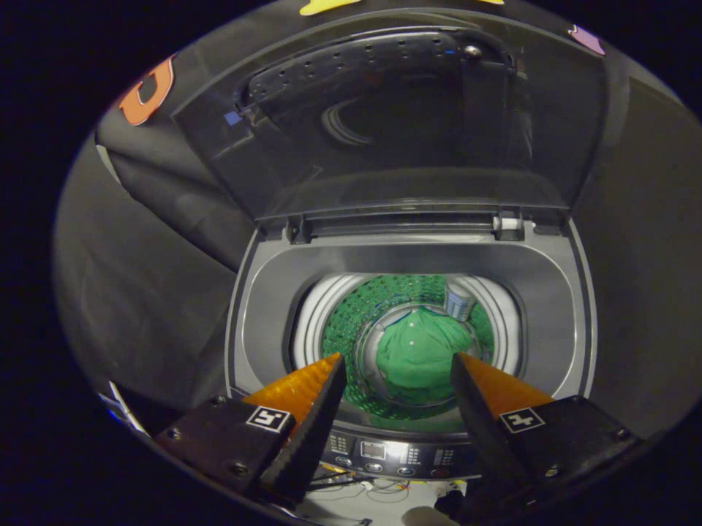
<question>Does the point at (442,213) lie farther from the camera than the point at (504,142)? Answer yes or no.</question>
<answer>Yes.</answer>
<question>What distance is the top-loading washing machine at (558,321) from the camera at? Reply in plain English.</question>
<answer>I'd estimate 12.5 cm.</answer>
<question>Does the point at (336,369) appear closer to the camera than the point at (443,158) in this picture? Answer yes or no.</question>
<answer>Yes.</answer>
<question>what's the real distance the point at (504,142) to the top-loading washing machine at (558,321)
Reply in plain English.</question>
<answer>I get 16.7 cm.</answer>
<question>Is the point at (263,137) more than 10 cm from where the picture was taken? Answer yes or no.</question>
<answer>Yes.</answer>
<question>Depth order question: does the point at (431,282) come after the point at (473,211) going away from the camera? Answer yes or no.</question>
<answer>Yes.</answer>
